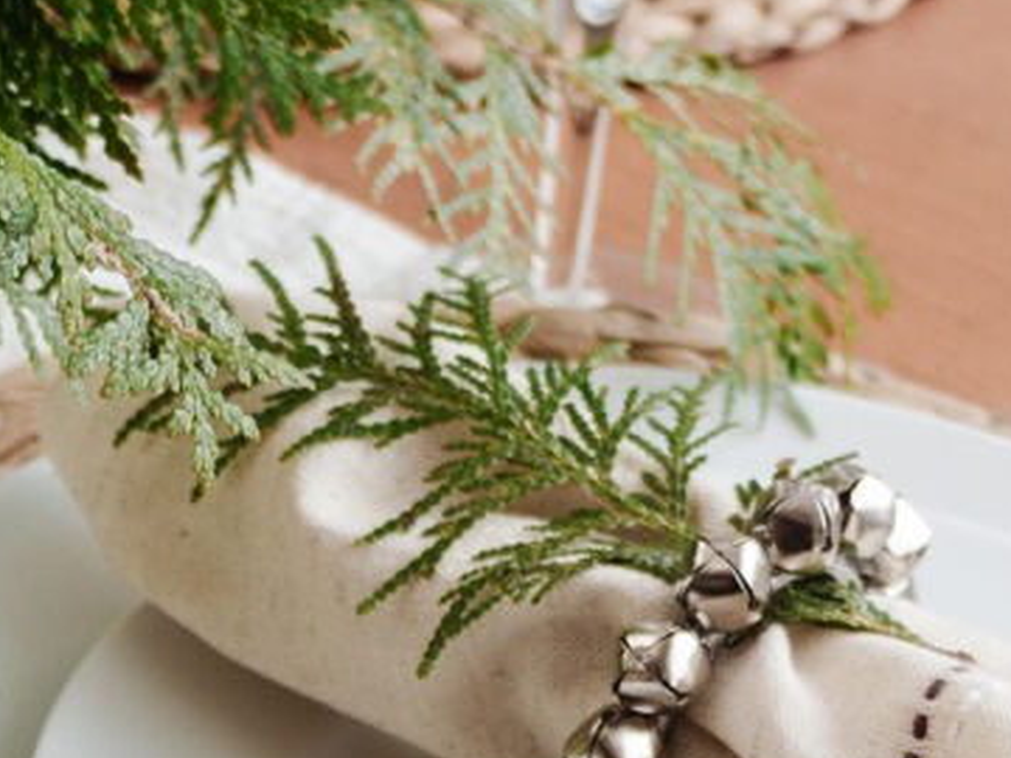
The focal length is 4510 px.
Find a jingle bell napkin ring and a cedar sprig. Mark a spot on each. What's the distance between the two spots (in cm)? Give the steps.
Jingle bell napkin ring: at (692, 652), depth ≈ 55.7 cm
Cedar sprig: at (512, 447), depth ≈ 59.3 cm
Gap in the image plane ≈ 3.4 cm
Depth gap = 59.3 − 55.7 = 3.6 cm
Straight-line distance = √(gap in the image plane² + depth gap²) = √(3.4² + 3.6²) = 5.0 cm
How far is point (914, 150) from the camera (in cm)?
83.5
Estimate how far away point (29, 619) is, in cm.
64.7
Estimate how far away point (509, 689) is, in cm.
58.1
